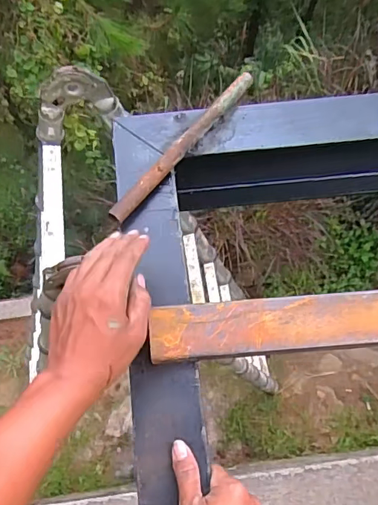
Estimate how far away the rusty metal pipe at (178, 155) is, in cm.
61.5
